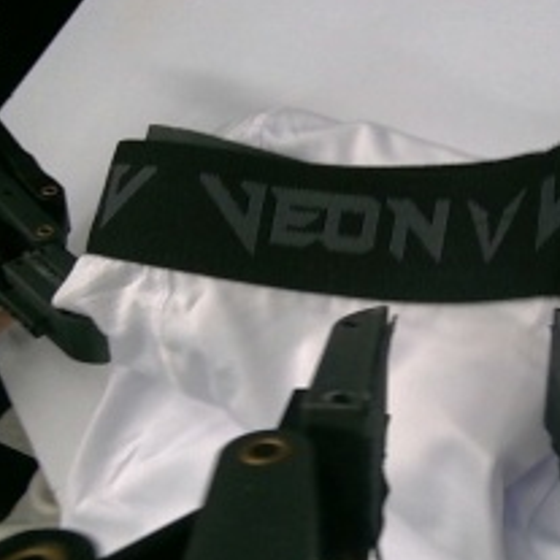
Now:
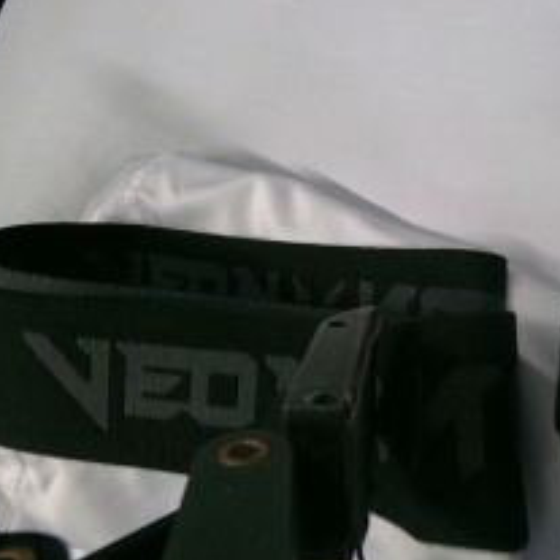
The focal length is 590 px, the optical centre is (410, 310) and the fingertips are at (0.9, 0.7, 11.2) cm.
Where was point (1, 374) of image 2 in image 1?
[180, 206]
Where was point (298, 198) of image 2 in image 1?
[397, 139]
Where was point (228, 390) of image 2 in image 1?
[355, 224]
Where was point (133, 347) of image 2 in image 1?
[284, 190]
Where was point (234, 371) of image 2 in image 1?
[361, 210]
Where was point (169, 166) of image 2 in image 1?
[285, 113]
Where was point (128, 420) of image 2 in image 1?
[271, 247]
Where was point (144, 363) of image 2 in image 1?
[291, 203]
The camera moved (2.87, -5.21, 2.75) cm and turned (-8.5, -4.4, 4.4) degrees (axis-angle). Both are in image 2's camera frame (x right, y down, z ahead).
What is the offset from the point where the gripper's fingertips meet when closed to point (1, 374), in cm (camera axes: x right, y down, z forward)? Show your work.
In image 1: (180, 206)
Lens distortion: small
Corrected for the turn = (180, 206) rotated by (8.5, 4.4, -4.4) degrees = (213, 134)
Parallax in y = 134 - 374 = -240 px
Pixels from centre = 134 - 310 = -176 px
Depth = (focal length * move down - pixels from centre * move ahead) / parallax = (590 * (-5.21) - (-176) * 2.75) / (-240) = (-3073.9 - (-484)) / (-240) = -2589.9 / (-240) = 10.8 cm
Right of the camera = (x - centre x) * depth / focal length = (1 - 410) * 10.8 / 590 = -7.5 cm
Down from the camera = (y - centre y) * depth / focal length = (374 - 310) * 10.8 / 590 = 1.2 cm
From the fingertips = (right, down, depth) - fingertips = (-7.5, 1.2, 10.8) - (0.9, 0.7, 11.2) = (-8.4, 0.5, -0.4) cm
Is that point where the fingertips would close? no
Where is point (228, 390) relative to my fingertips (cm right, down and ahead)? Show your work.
In image 1: (355, 224)
Lens distortion: small
Corrected for the turn = (355, 224) rotated by (8.5, 4.4, -4.4) degrees = (389, 136)
Parallax in y = 136 - 390 = -254 px
Pixels from centre = 136 - 310 = -174 px
Depth = (focal length * move down - pixels from centre * move ahead) / parallax = (590 * (-5.21) - (-174) * 2.75) / (-254) = (-3073.9 - (-478.5)) / (-254) = -2595.4 / (-254) = 10.2 cm
Right of the camera = (x - centre x) * depth / focal length = (228 - 410) * 10.2 / 590 = -3.1 cm
Down from the camera = (y - centre y) * depth / focal length = (390 - 310) * 10.2 / 590 = 1.4 cm
From the fingertips = (right, down, depth) - fingertips = (-3.1, 1.4, 10.2) - (0.9, 0.7, 11.2) = (-4.0, 0.7, -1.0) cm
Is that point where the fingertips would close? maybe
